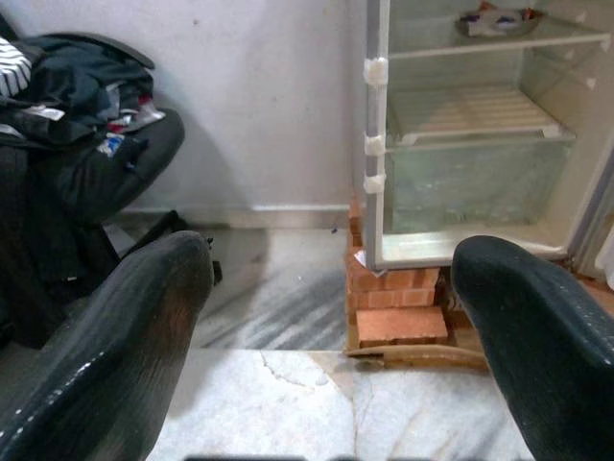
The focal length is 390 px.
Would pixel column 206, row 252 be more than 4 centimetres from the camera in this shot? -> Yes
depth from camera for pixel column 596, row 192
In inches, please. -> 28.8 inches
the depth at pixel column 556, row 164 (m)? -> 0.807 metres
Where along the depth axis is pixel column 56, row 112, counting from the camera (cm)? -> 72.6 centimetres
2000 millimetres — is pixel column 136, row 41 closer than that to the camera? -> Yes
